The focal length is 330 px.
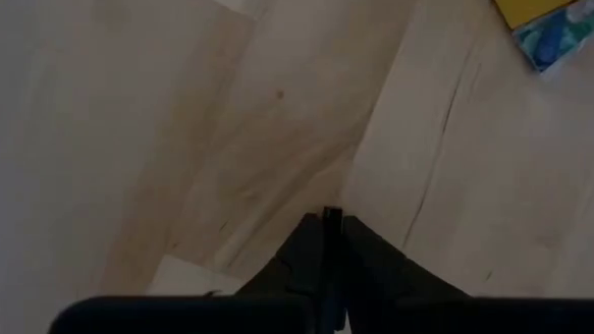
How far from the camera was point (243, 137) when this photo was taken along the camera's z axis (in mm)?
93

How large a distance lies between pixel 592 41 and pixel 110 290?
6.51 inches

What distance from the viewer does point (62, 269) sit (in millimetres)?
90

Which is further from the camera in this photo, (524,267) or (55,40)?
(524,267)

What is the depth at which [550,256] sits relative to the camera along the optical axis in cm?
11.1

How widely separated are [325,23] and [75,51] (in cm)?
6.5

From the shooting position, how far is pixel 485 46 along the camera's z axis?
99 mm

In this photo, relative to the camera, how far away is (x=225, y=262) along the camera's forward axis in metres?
0.096

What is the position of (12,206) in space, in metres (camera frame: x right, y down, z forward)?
(-0.075, 0.010, 0.087)

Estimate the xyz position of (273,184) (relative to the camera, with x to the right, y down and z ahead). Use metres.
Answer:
(-0.007, 0.005, 0.095)

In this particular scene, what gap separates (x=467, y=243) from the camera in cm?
10.6

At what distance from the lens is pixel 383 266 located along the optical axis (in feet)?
0.226

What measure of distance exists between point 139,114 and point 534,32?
11.8 cm

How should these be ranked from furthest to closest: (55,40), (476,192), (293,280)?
(476,192)
(55,40)
(293,280)

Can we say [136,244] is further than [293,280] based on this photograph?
Yes

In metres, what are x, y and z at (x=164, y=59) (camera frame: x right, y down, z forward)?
(-0.035, -0.028, 0.088)

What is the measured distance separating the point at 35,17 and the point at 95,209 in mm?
50

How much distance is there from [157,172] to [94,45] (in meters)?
0.036

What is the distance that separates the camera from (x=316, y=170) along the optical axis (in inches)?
3.80

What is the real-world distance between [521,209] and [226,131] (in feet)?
0.323

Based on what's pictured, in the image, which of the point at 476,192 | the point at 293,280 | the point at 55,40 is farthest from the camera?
the point at 476,192

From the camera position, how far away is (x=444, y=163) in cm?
10.2

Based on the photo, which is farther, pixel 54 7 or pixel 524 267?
pixel 524 267
